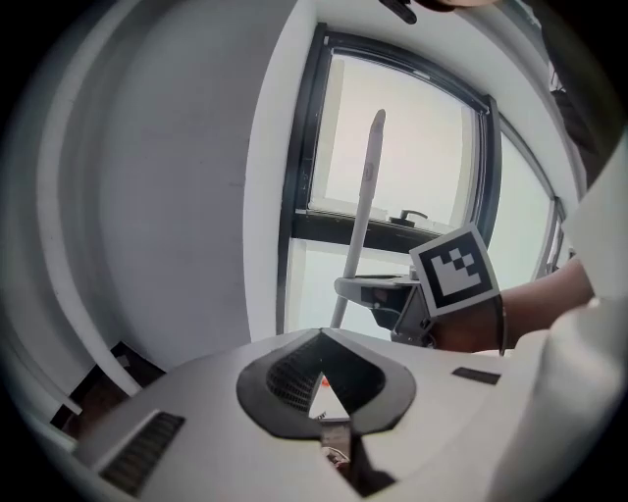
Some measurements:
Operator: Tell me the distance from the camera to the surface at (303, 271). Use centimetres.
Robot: Seen from the camera, the surface at (303, 271) lies at a depth of 63.0cm.
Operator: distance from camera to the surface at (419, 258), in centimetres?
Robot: Measured from the camera, the surface at (419, 258) is 11.4cm away.
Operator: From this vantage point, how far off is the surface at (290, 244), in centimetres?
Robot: The surface at (290, 244) lies at roughly 51.8cm from the camera.
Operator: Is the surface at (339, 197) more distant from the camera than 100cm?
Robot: no
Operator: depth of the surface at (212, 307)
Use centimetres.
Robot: From where the picture was taken, the surface at (212, 307) is about 26.9cm away.
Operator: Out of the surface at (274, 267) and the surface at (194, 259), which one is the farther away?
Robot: Out of the surface at (274, 267) and the surface at (194, 259), the one further from the camera is the surface at (274, 267).
